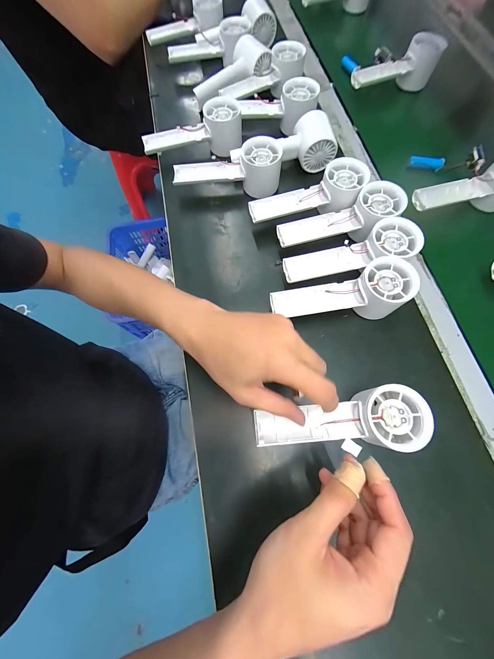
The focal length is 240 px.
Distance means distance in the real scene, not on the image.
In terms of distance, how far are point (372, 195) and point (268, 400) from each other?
0.292 metres

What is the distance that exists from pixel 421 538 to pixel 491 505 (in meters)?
0.078

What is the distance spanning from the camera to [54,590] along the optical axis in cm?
52.9

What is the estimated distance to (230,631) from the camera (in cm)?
15.0

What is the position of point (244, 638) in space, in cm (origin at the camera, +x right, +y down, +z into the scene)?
(-0.1, 18.4, 14.5)

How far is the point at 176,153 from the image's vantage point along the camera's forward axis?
0.408 metres

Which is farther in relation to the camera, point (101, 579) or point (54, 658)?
point (101, 579)

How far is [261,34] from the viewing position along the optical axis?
1.581 ft

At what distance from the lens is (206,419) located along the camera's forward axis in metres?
0.277

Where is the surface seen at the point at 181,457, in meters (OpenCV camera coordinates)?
(-0.106, 0.207, 0.394)

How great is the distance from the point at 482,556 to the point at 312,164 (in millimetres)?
505

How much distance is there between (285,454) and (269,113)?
0.522 m

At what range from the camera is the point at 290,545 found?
0.159 meters

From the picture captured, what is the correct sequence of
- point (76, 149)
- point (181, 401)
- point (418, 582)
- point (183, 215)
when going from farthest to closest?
1. point (76, 149)
2. point (181, 401)
3. point (183, 215)
4. point (418, 582)

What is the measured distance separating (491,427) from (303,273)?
269 mm

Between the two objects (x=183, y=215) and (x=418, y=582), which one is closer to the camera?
(x=418, y=582)

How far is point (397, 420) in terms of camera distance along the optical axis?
0.748ft

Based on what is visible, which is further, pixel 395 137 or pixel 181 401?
pixel 395 137

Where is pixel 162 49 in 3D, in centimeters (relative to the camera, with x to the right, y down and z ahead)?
(-16.7, -54.9, 47.6)

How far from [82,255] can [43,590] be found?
29.05 inches

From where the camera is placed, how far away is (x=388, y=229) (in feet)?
0.965

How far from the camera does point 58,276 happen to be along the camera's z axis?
0.927ft

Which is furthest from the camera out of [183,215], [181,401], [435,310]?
[181,401]
